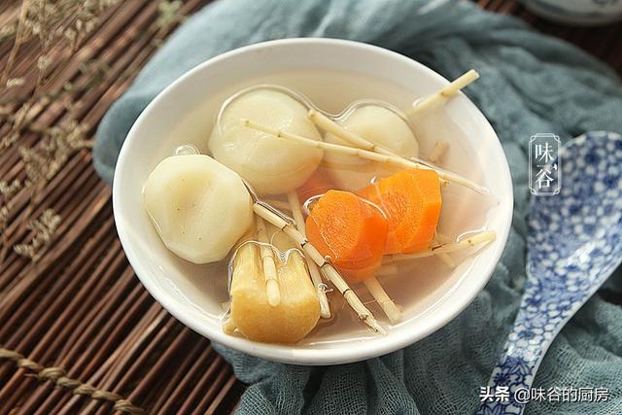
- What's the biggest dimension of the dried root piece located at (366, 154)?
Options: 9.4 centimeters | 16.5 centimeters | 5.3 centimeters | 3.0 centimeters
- 9.4 centimeters
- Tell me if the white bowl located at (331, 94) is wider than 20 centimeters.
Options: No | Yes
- No
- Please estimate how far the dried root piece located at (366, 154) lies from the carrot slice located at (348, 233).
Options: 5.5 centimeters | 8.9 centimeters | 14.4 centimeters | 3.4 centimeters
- 3.4 centimeters
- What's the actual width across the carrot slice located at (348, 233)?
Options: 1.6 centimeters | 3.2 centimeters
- 3.2 centimeters
